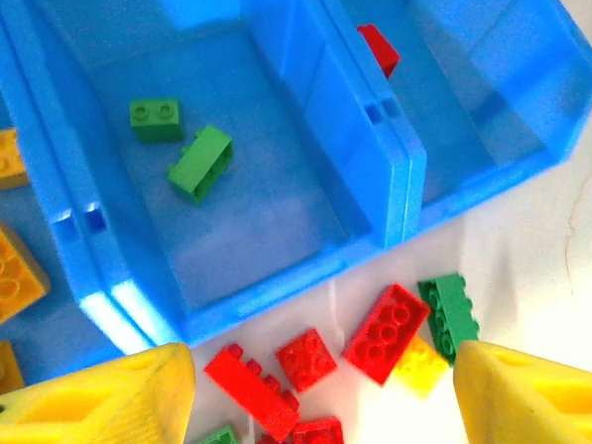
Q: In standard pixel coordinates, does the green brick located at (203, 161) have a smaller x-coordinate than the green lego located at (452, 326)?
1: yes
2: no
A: 1
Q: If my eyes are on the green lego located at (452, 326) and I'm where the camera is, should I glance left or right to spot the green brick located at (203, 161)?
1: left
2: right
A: 1
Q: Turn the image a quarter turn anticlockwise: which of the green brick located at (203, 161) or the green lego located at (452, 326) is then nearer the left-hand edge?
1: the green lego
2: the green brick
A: 2
